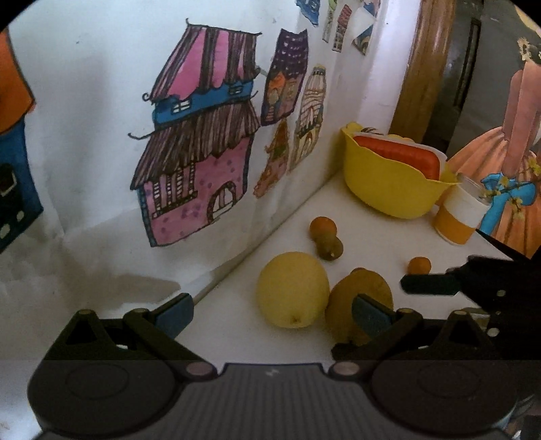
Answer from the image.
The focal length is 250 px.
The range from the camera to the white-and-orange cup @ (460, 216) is 32cm.
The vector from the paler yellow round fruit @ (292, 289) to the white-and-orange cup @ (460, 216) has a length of 33cm.
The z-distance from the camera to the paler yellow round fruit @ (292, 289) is 17cm.
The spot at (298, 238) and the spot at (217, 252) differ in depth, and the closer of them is the spot at (217, 252).
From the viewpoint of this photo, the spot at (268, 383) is 5cm away.
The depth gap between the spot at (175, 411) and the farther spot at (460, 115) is 46cm.
